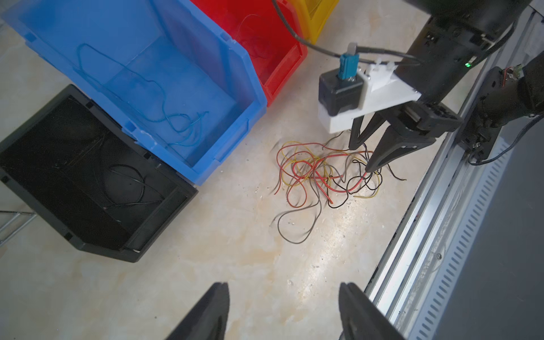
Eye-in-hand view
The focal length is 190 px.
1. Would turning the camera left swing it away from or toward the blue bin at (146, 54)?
Toward
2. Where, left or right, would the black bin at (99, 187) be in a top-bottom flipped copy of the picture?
Left
